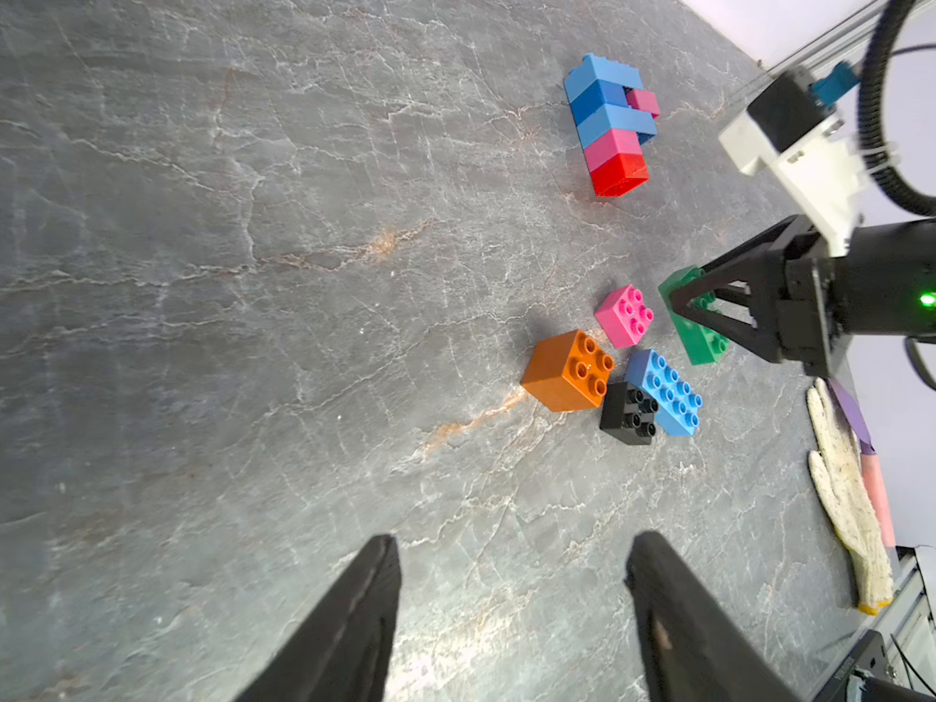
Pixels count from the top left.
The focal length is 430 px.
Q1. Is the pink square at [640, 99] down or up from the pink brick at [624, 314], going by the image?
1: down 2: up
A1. 2

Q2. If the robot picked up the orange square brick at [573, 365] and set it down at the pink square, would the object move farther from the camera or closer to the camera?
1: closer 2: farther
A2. 2

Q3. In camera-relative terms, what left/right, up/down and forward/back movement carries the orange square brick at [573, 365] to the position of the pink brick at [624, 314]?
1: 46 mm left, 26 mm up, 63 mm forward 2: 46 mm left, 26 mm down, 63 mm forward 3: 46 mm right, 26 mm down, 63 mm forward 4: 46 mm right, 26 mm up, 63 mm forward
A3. 4

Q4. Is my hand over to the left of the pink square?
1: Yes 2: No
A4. 1

